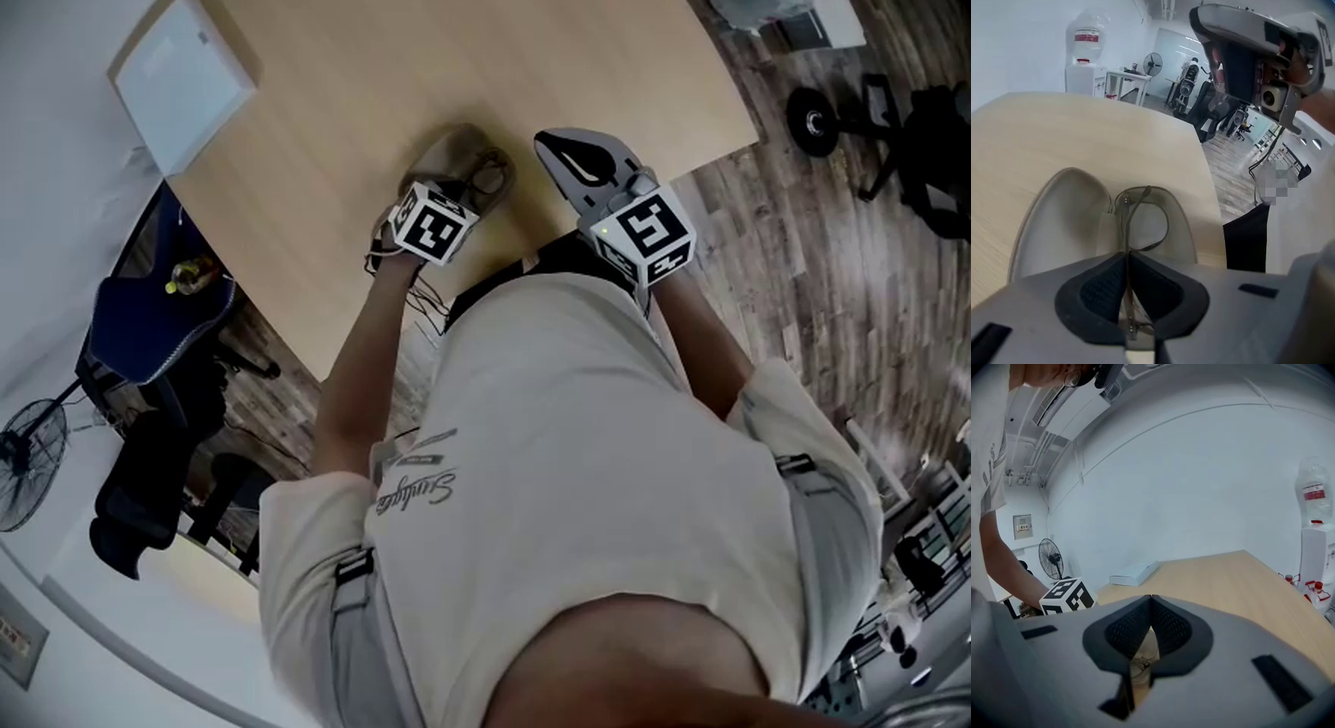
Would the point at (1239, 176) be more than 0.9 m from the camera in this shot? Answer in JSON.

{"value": true}

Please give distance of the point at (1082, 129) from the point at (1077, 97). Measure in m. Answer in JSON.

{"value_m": 0.269}

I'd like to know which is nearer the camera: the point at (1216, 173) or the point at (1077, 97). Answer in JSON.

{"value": "point at (1077, 97)"}

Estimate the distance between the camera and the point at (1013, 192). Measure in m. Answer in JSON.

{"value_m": 0.105}

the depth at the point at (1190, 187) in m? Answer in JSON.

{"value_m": 0.228}

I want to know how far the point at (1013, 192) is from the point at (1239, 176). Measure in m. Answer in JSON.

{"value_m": 2.605}

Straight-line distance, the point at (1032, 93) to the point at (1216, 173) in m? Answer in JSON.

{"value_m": 2.104}

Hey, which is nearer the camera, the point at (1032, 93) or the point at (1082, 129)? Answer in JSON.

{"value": "point at (1082, 129)"}

